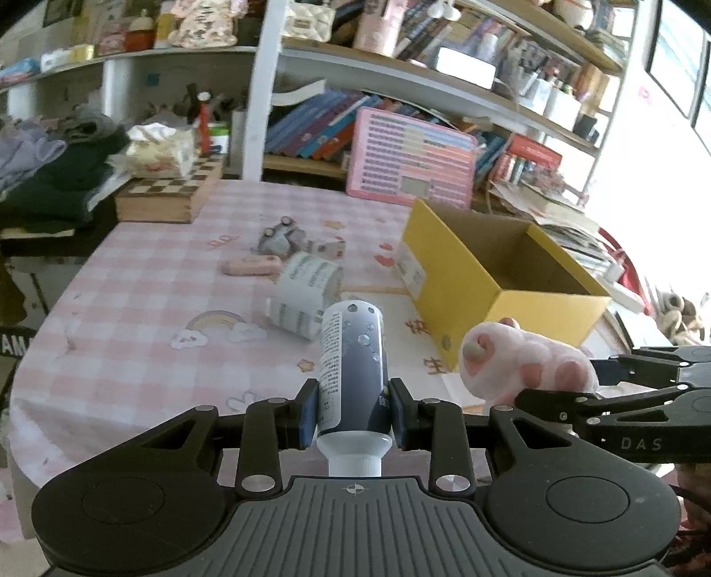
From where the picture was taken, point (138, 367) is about 26.6 centimetres away.
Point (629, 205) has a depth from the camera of 115.6 centimetres.
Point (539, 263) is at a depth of 50.3 centimetres.
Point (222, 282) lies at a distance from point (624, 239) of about 171.2 centimetres.
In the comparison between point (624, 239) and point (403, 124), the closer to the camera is point (403, 124).
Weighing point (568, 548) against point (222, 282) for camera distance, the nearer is point (568, 548).
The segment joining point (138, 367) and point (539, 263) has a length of 58.8 centimetres.
